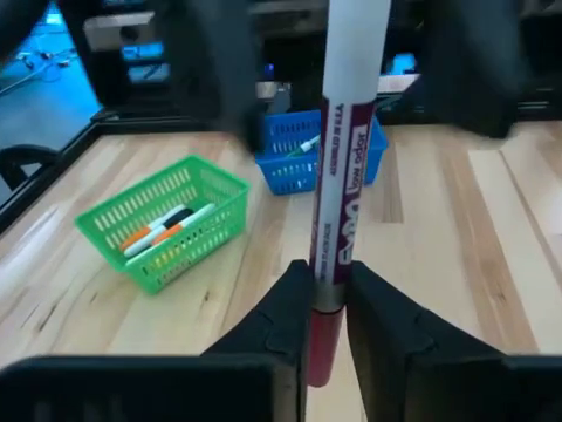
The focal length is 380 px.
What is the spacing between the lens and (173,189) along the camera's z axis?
452 mm

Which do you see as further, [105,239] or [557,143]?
[557,143]

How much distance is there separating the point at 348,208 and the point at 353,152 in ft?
0.04

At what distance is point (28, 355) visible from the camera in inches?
13.50

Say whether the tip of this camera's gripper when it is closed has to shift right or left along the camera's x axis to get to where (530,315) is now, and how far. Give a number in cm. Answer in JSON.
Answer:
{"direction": "right", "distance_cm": 19.1}

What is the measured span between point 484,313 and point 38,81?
427.2 cm

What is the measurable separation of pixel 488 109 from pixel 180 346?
12.43 inches

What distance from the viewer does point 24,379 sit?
3.6 cm

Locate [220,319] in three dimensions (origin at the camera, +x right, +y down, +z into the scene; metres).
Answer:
(-0.054, 0.097, 0.342)

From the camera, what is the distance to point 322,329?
0.322 feet

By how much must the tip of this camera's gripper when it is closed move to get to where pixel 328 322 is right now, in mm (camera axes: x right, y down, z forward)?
(-2, 9, -11)

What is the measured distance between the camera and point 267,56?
5.45 inches

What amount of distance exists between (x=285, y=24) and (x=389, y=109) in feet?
1.52

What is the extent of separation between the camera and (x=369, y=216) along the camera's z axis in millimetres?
417

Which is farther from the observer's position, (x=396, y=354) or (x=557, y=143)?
(x=557, y=143)

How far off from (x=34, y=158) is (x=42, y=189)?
0.182 feet

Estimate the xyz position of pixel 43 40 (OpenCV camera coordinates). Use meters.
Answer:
(-2.520, -1.813, 4.113)

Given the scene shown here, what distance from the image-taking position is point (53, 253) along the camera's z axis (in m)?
0.44

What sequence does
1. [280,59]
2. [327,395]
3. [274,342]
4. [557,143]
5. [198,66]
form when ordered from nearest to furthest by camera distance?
[274,342]
[198,66]
[280,59]
[327,395]
[557,143]

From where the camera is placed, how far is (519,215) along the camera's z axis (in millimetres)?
387

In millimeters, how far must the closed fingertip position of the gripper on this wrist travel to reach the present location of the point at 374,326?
32

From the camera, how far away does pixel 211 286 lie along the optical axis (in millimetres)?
372

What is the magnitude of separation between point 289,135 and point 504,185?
0.27 metres

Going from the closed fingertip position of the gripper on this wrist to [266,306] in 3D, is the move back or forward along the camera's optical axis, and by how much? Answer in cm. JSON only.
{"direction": "back", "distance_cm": 3.3}

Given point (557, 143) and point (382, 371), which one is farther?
point (557, 143)

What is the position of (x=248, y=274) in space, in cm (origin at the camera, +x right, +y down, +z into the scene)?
(-3.1, 6.3, 37.6)

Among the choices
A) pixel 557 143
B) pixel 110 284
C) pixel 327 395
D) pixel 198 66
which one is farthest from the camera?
pixel 557 143
